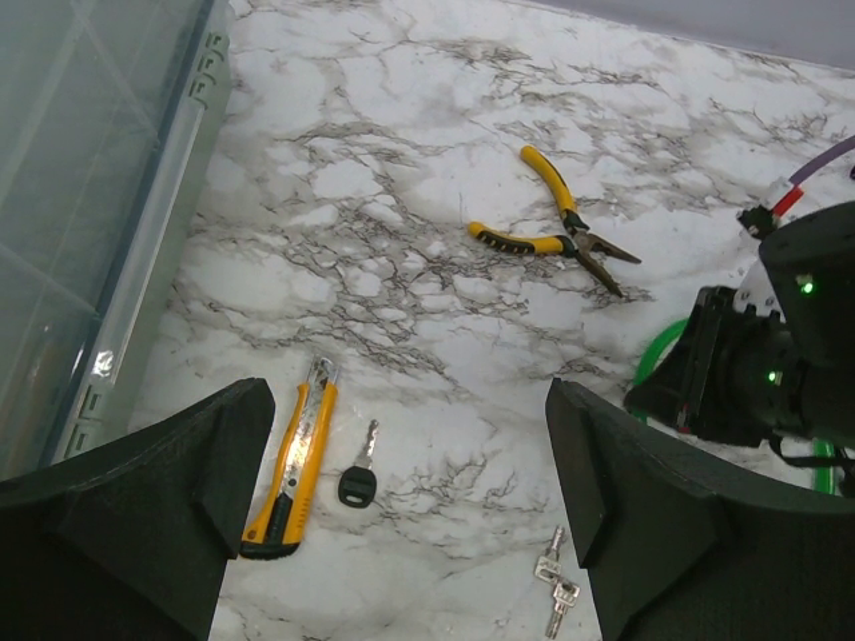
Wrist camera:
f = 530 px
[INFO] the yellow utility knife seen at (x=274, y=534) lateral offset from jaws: Left by 9.6 centimeters.
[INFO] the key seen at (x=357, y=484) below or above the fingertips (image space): Below.
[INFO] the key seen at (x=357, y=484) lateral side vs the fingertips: Left.
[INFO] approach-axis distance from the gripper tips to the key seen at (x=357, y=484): 7.2 centimeters.
